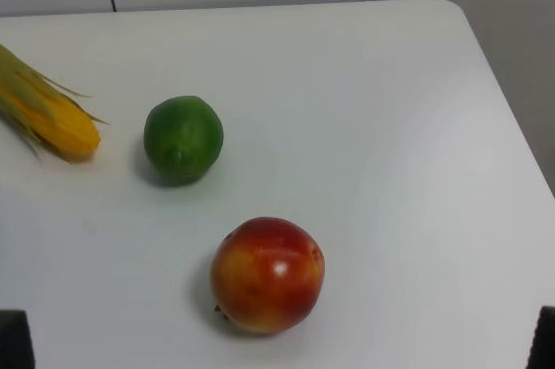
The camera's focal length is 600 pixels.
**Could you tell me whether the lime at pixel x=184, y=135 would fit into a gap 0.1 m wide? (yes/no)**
Yes.

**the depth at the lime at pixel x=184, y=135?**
About 47.7 cm.

